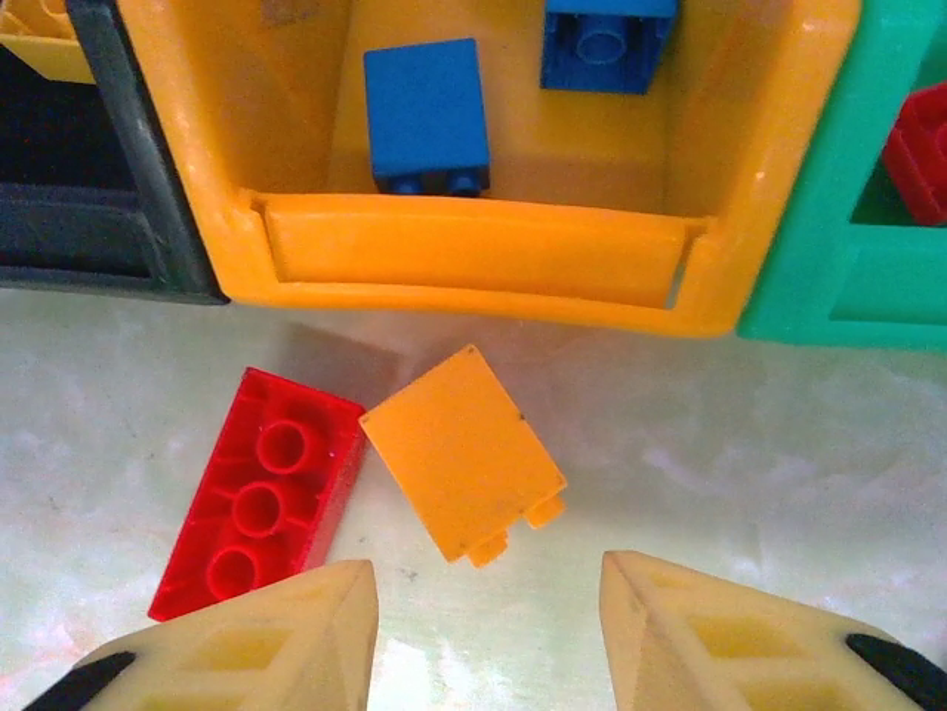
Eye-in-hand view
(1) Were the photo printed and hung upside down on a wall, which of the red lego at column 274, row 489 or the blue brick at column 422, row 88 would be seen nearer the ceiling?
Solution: the red lego
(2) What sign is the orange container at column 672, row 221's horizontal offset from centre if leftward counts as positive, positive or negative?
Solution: negative
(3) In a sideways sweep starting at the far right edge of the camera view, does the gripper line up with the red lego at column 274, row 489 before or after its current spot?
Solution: after
